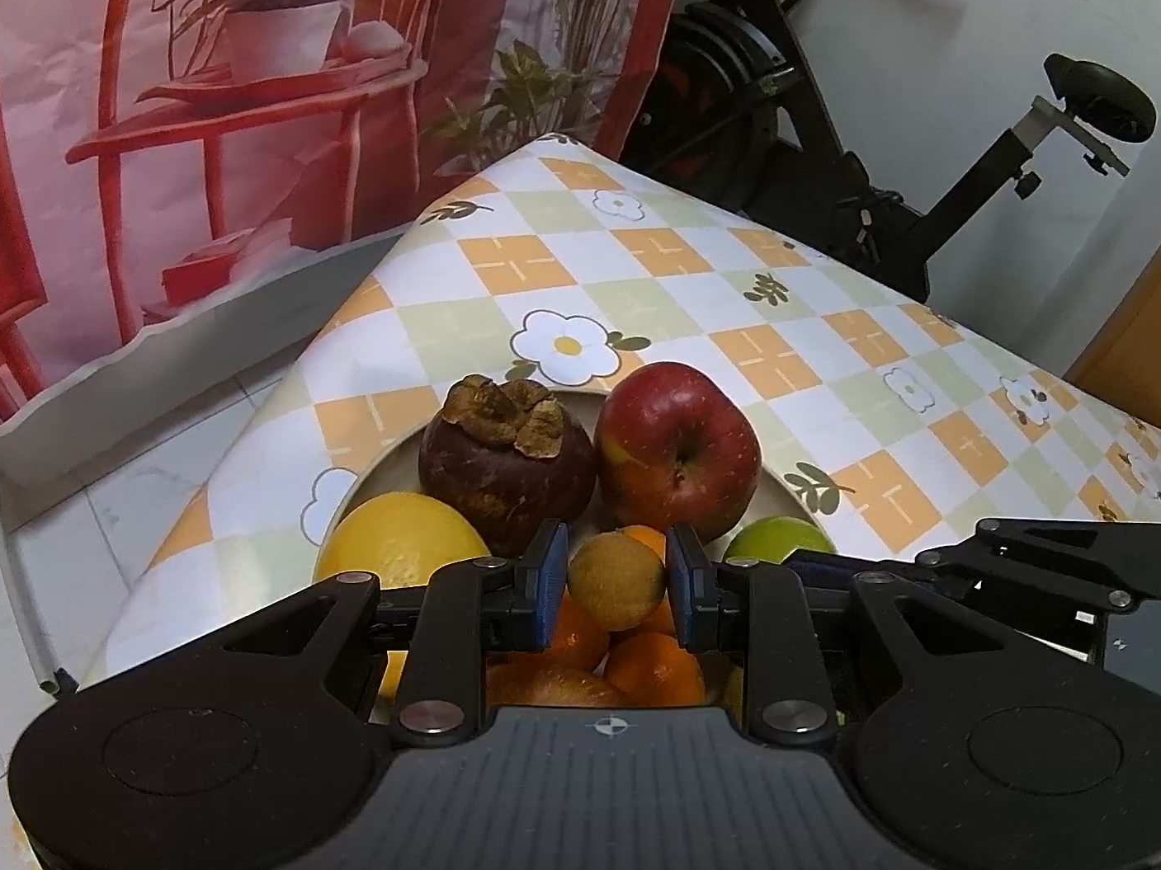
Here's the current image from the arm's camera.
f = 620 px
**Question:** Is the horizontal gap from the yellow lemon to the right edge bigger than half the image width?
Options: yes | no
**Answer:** yes

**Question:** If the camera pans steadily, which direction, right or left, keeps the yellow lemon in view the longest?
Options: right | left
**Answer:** left

